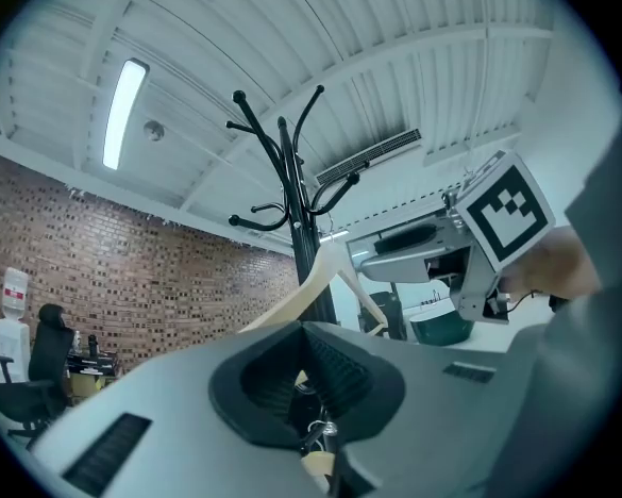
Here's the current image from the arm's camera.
**Question:** Farther one, the point at <369, 283> or the point at <424, 126>?
[A] the point at <369, 283>
[B] the point at <424, 126>
**Answer:** A

**Question:** Farther one, the point at <202, 229> or the point at <442, 298>?
[A] the point at <202, 229>
[B] the point at <442, 298>
**Answer:** B

**Question:** Farther one, the point at <206, 162> or the point at <201, 304>?
[A] the point at <201, 304>
[B] the point at <206, 162>
**Answer:** A

**Question:** Find the distance between the point at <215, 281> and the camera.
[A] 5.23 metres
[B] 3.73 metres
[C] 7.35 metres
[D] 2.66 metres
**Answer:** D

**Question:** Roughly how far is the point at <424, 126> from the point at <369, 283> in the actual scene?
[A] 2.15 metres
[B] 8.72 metres
[C] 4.33 metres
**Answer:** C

